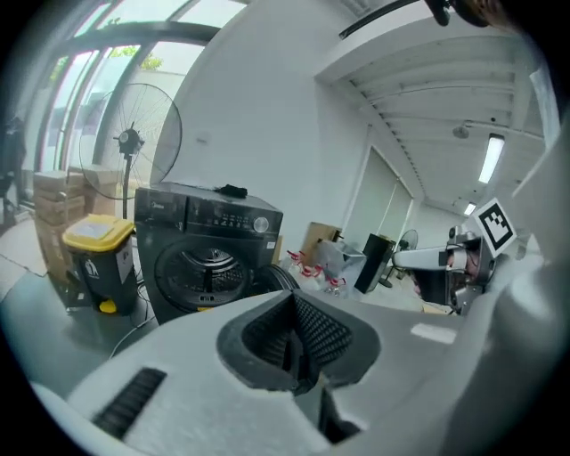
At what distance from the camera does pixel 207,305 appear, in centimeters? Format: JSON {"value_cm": 58.9}
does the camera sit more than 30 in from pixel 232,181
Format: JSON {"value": true}
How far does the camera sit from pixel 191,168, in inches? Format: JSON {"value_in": 38.3}
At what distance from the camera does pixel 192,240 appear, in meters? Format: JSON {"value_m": 0.455}
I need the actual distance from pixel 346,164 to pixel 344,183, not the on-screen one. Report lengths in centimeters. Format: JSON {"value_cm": 27.5}
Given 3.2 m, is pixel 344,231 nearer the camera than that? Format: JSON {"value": true}
